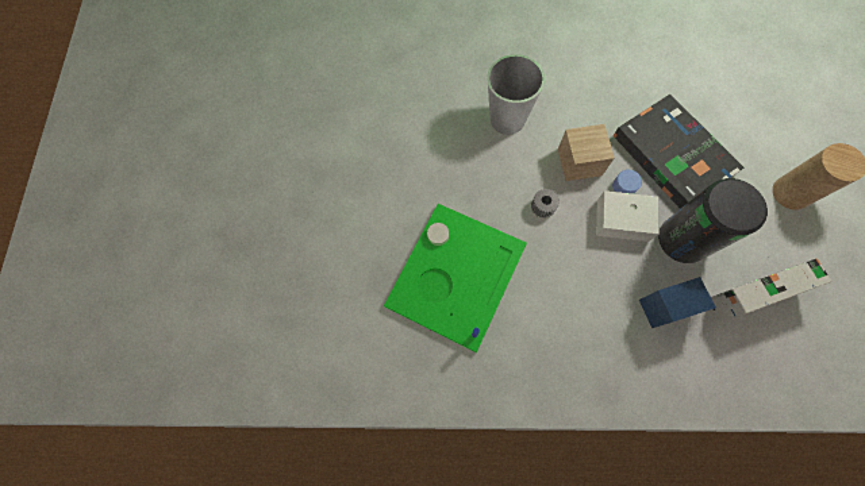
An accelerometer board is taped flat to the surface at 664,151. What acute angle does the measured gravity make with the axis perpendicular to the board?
0 deg
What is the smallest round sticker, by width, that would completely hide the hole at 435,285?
46 millimetres
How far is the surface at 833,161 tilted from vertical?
90 deg
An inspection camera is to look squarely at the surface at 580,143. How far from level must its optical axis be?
90 deg
